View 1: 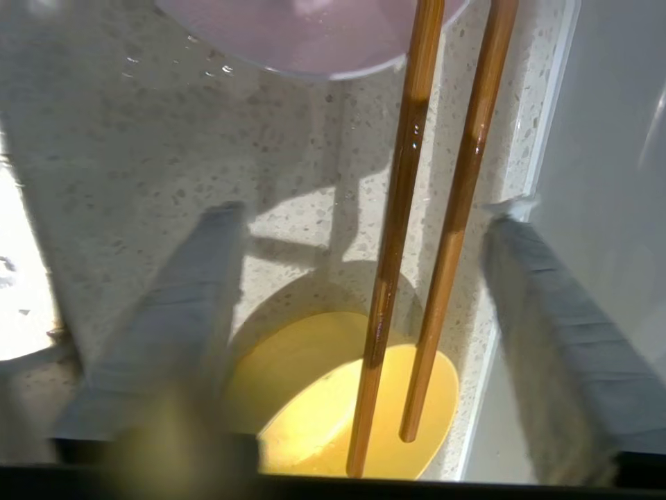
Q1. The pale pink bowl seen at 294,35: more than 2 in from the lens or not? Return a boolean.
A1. true

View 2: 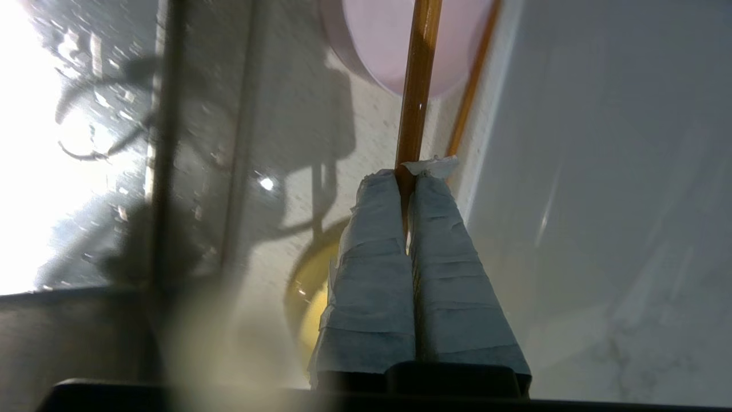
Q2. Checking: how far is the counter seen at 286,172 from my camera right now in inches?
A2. around 9.8 in

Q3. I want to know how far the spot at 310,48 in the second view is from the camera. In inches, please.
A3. around 9.6 in

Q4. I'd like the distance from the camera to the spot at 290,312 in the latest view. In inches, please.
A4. around 11.3 in

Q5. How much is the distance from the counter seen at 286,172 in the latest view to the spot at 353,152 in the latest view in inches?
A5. around 2.1 in

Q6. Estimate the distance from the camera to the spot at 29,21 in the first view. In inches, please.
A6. around 4.4 in

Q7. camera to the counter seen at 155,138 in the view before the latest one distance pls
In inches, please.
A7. around 5.4 in

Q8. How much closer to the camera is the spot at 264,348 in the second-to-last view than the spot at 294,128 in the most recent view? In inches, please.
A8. 2.2 in

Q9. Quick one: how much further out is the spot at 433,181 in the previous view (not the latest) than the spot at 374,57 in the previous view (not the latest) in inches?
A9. around 3.4 in

